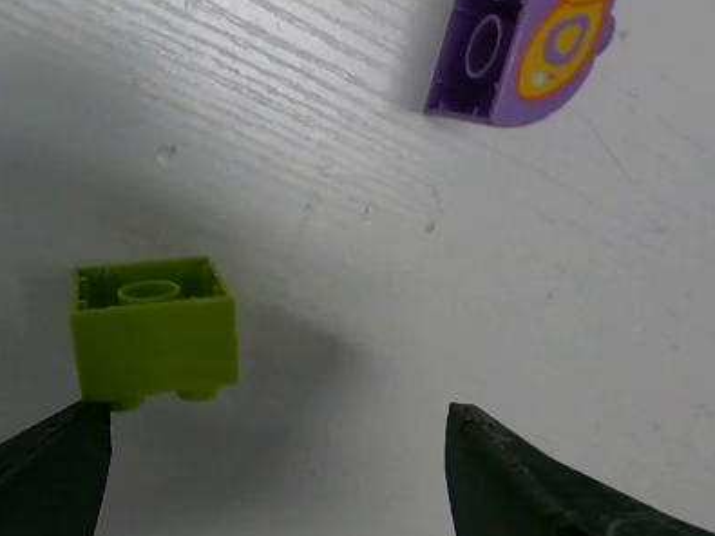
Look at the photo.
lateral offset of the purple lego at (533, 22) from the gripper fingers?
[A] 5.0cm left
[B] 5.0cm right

[B]

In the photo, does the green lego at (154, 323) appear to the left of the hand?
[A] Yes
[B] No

[A]

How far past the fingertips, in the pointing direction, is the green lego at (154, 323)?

0.6cm

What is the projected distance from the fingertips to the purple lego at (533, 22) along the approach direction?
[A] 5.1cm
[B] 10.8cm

[A]

